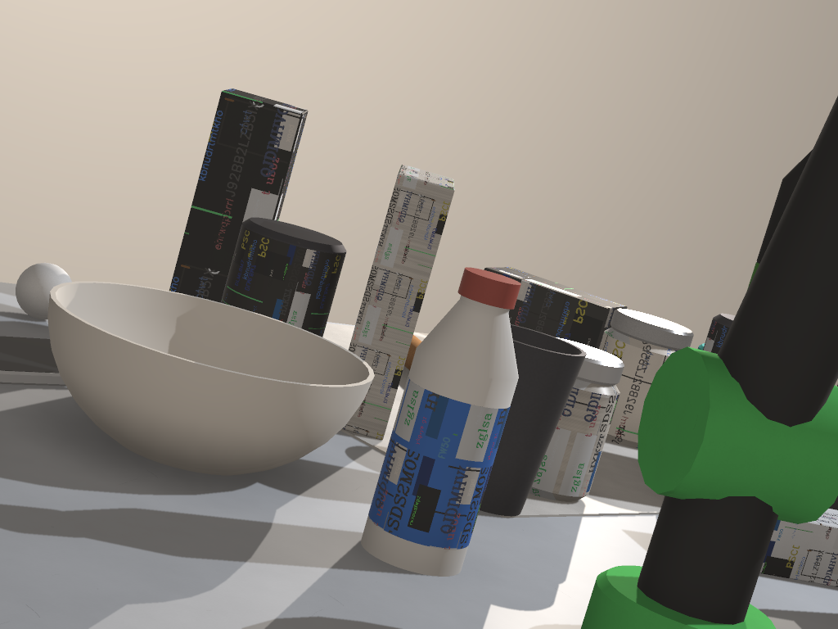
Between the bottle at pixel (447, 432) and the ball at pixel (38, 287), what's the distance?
42.5 cm.
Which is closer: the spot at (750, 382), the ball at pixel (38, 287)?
The spot at (750, 382).
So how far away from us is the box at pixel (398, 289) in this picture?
107.2 cm.
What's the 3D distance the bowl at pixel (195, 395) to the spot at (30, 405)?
14.5 cm.
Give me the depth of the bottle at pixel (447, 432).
82.7 cm.
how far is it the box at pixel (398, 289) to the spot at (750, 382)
36.3 cm.
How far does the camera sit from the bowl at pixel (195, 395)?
84.4 cm.
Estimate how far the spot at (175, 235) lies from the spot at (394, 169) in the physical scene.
75.4 cm.
